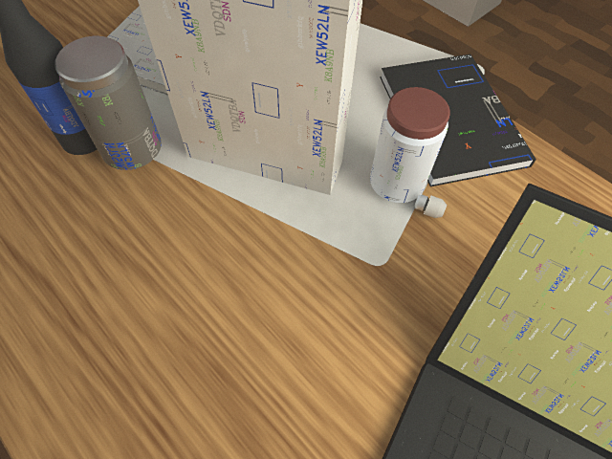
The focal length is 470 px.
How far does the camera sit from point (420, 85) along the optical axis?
666mm

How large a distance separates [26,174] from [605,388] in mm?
681

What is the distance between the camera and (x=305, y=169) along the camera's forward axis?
0.558m

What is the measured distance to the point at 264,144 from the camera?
54.3cm

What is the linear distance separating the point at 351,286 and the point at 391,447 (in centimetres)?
16.9

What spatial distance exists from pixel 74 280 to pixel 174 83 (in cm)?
24.7

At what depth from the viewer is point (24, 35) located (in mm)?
476

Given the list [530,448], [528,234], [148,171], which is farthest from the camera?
[148,171]

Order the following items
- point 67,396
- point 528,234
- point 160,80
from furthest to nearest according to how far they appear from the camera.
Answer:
point 160,80, point 67,396, point 528,234

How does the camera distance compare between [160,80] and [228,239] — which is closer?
[228,239]

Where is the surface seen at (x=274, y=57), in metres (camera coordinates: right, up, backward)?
(-0.029, 0.159, -0.430)

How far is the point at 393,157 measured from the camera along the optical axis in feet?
1.679

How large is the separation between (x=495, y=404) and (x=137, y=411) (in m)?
0.348

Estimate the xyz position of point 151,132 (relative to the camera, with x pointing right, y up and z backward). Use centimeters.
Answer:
(-19.2, 12.1, -58.0)

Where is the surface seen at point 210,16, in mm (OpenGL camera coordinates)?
(-85, 189, -414)

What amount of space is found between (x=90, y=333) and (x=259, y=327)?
179mm

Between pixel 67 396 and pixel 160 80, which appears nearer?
pixel 67 396

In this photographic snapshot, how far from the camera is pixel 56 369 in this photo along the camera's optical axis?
47.4 cm

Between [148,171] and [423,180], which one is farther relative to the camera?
[148,171]

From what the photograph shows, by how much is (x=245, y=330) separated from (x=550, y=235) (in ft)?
1.005

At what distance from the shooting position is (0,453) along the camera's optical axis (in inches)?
42.29

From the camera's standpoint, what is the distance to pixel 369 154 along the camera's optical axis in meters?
0.622

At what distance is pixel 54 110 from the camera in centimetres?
54.6
